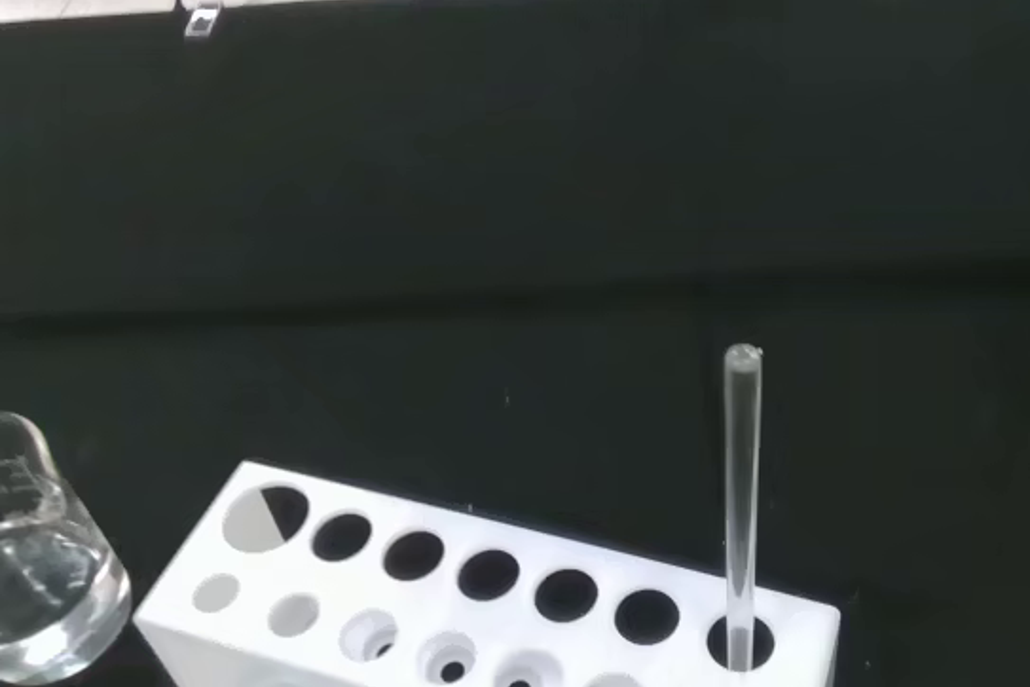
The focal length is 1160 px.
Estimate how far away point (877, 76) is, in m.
0.75
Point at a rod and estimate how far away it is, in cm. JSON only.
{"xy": [742, 496], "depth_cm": 28.4}
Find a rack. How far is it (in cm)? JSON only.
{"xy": [496, 631], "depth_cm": 38.1}
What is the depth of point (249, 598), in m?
0.40
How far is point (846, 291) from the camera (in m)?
0.61
